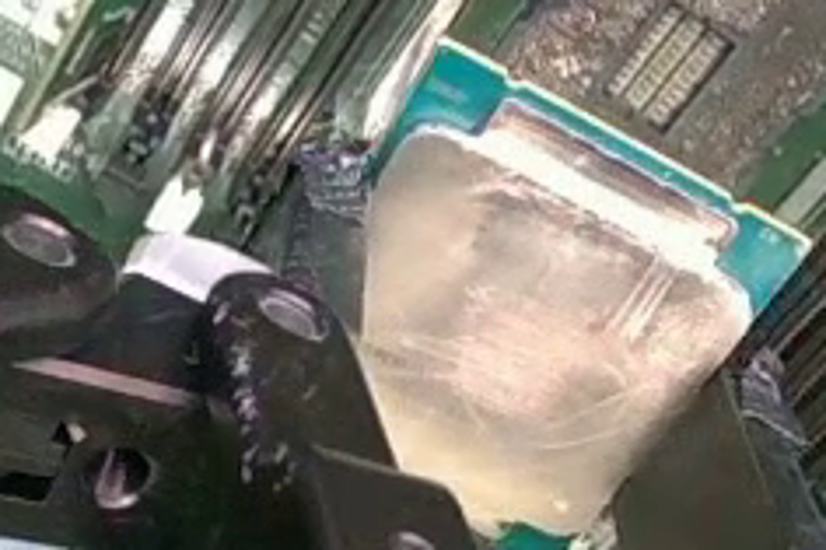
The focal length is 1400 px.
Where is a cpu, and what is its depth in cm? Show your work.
Position in the image: (547, 299)
Edges: (365, 227), (681, 400)
Span in the image = sqrt((681 - 365)^2 + (400 - 227)^2) = 360 px
True span ≈ 3.9 cm
Depth = focal length * true span / span in the image = 1400 * 3.9 / 360 = 15.2 cm
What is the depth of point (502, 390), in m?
0.151
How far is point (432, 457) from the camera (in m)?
0.156
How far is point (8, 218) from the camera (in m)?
0.104
